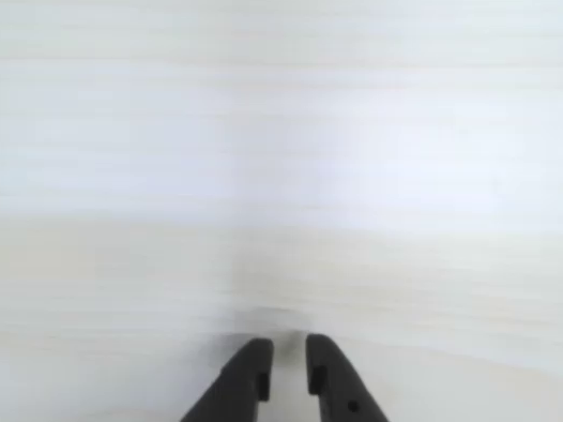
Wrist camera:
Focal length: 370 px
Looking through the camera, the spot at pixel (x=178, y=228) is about 5.2 inches away.
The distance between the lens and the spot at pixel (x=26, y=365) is 5.1 inches.
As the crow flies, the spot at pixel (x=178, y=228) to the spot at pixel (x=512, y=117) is 4.8 inches.
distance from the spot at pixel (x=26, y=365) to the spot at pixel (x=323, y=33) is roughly 6.5 inches
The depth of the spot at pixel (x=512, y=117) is 5.6 inches.
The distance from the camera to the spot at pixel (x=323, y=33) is 5.5 inches.
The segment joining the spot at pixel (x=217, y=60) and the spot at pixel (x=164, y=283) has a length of 3.3 inches.
